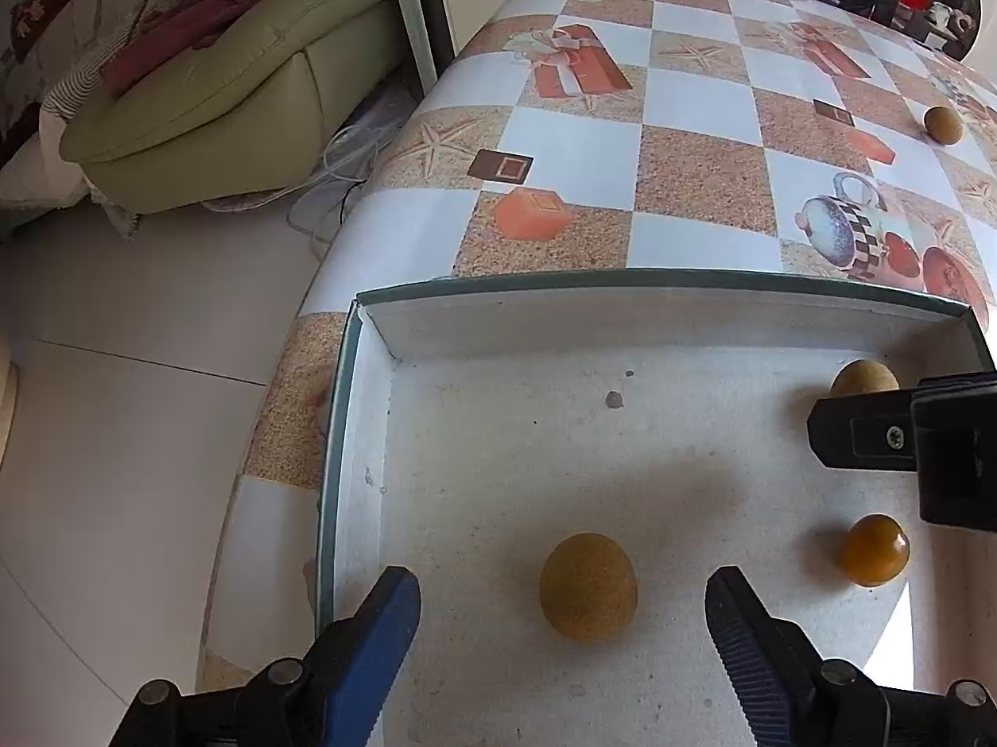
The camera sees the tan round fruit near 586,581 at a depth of 120 millimeters.
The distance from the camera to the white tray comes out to 149 millimeters.
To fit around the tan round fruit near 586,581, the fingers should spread 26 millimeters.
